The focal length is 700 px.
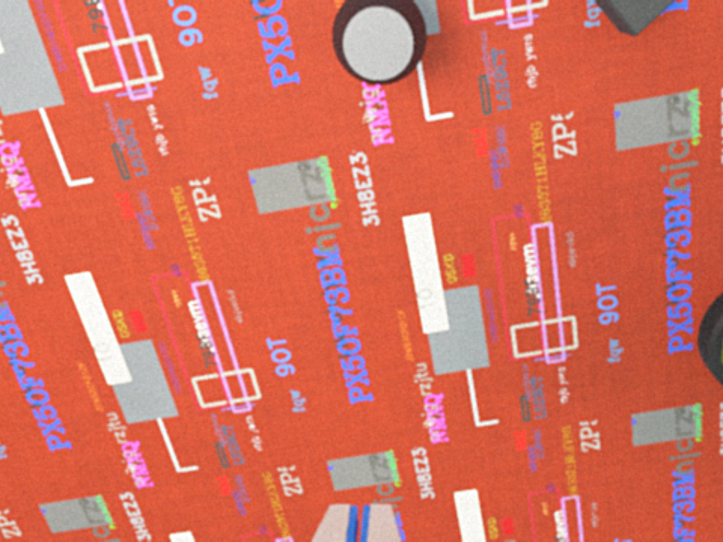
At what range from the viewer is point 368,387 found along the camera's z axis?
1.651 feet

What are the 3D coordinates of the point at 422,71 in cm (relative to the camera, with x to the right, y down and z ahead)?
(3.6, -11.8, 41.4)

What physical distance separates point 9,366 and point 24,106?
0.188 metres

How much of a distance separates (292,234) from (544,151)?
168mm

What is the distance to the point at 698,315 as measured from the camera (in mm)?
471

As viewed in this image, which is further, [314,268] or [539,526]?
[539,526]

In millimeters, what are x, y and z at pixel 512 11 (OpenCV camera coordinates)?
(87, -149, 399)

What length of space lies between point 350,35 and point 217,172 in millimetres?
171

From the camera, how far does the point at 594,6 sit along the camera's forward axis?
39.6 centimetres

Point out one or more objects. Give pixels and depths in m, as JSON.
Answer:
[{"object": "bottle", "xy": [378, 39], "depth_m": 0.301}]

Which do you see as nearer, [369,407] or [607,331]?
[607,331]

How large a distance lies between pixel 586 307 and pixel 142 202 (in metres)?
0.301

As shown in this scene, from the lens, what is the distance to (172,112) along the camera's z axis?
1.410 ft

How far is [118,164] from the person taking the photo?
444 mm

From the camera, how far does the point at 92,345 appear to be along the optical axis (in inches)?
19.57

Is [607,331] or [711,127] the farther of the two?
[607,331]

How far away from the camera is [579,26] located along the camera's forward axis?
400 millimetres

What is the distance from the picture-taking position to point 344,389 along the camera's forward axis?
50.4 cm
